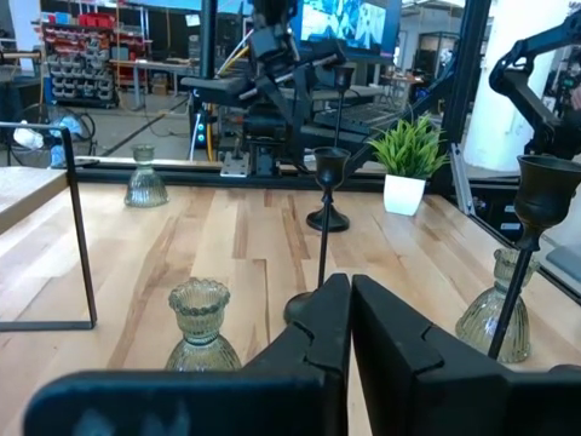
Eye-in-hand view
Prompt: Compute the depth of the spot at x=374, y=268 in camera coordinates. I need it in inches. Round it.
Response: around 18 in

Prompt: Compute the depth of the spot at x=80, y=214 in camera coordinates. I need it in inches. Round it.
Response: around 13 in

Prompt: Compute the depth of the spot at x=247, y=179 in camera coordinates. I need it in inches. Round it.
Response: around 27 in

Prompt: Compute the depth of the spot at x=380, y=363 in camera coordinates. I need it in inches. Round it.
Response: around 3 in

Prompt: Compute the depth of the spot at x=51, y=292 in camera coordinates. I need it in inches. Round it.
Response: around 16 in

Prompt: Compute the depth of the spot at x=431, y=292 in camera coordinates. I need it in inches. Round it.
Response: around 17 in

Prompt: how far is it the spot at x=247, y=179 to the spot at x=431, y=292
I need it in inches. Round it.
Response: around 15 in

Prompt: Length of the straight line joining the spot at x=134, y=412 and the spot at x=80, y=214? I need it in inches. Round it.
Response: around 13 in

